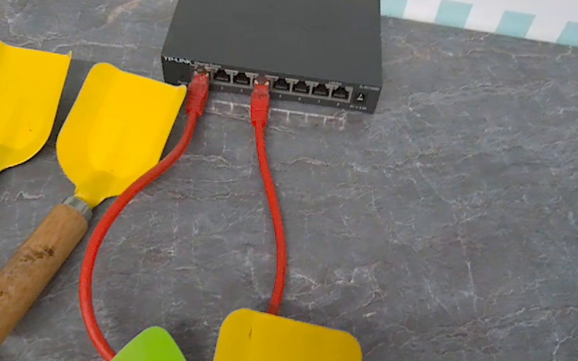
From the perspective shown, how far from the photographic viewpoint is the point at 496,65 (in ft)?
1.47

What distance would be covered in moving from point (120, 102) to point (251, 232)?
12.4cm

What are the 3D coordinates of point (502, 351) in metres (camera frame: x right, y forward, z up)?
(0.126, 0.279, -0.095)

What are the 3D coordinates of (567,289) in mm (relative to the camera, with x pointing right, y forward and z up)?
(181, 311, -67)

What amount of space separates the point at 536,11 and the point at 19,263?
1.601 ft

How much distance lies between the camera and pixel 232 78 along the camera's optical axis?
0.38 meters

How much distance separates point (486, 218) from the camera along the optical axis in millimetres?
339

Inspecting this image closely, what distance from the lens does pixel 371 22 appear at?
1.372ft

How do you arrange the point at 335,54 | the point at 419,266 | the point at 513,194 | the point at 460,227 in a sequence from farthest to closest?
1. the point at 335,54
2. the point at 513,194
3. the point at 460,227
4. the point at 419,266

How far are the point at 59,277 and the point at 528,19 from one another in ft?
1.55

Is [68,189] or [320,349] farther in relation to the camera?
[68,189]

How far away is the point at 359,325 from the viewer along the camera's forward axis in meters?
0.28

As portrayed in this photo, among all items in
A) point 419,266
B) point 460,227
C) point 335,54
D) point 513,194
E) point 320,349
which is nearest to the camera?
point 320,349

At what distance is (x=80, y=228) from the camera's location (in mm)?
285

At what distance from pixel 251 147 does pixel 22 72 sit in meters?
0.17

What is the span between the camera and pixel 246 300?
28.5 centimetres

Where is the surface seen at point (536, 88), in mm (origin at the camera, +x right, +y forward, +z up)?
(214, 434, 72)

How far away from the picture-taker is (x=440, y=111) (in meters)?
0.40

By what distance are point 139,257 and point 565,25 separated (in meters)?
0.46

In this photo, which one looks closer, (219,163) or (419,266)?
(419,266)

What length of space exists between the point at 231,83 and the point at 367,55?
10.7cm

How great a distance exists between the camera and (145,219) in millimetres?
311

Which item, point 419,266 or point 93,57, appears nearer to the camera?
point 419,266
